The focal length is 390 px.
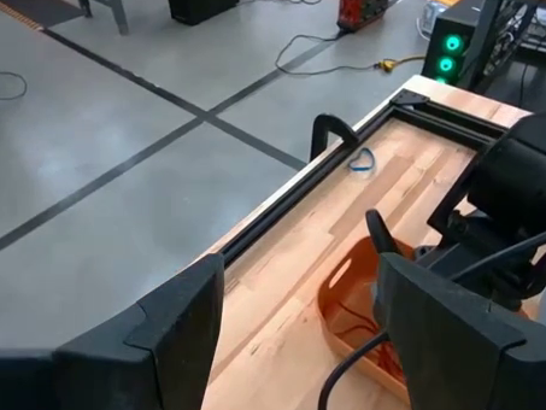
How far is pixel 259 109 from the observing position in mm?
2493

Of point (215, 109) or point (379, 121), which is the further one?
point (215, 109)

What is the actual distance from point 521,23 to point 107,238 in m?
2.584

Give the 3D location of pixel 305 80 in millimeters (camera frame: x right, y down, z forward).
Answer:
(227, -874, 2734)

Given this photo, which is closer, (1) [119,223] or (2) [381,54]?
(1) [119,223]

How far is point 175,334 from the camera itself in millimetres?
66

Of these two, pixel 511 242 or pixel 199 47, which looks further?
pixel 199 47

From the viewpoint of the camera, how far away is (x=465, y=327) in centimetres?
6.7

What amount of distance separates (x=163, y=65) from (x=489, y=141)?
2707 mm

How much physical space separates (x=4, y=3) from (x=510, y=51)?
15.330ft

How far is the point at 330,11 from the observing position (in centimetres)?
357.0

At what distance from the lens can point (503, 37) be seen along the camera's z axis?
2.235 m

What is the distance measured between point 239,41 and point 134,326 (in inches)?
135.16

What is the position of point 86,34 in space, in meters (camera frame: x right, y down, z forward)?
(-1.638, -1.495, 3.380)

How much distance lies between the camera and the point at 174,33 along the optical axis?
3344 mm

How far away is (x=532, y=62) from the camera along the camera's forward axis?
2.376m

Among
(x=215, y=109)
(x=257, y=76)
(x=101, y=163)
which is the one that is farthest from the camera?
(x=257, y=76)

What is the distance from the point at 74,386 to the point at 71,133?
8.639ft

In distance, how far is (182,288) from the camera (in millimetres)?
81

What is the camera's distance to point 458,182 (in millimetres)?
281

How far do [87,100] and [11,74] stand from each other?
82.8 centimetres

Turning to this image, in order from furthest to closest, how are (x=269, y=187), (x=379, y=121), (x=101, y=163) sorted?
(x=101, y=163), (x=269, y=187), (x=379, y=121)

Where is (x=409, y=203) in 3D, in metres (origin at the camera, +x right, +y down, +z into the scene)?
(0.219, -0.003, 0.628)
